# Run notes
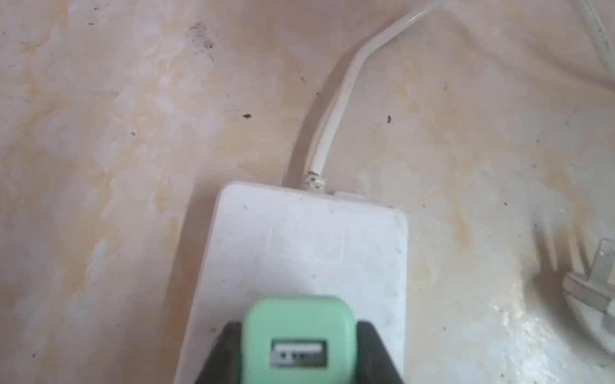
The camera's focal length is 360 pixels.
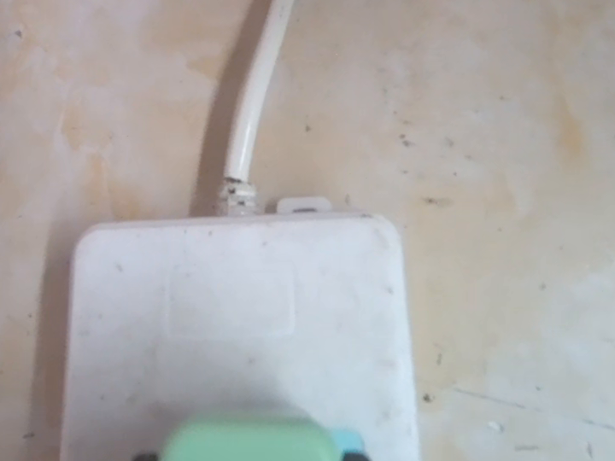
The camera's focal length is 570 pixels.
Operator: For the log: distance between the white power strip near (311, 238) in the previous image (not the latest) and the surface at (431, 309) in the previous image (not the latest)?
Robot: about 7 centimetres
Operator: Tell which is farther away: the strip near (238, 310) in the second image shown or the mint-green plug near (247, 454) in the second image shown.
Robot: the strip
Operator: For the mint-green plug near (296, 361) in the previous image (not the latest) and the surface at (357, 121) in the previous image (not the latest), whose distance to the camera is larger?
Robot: the surface at (357, 121) in the previous image (not the latest)
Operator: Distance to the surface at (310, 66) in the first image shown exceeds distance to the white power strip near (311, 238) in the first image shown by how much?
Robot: about 7 centimetres
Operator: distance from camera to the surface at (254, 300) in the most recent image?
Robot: about 13 centimetres
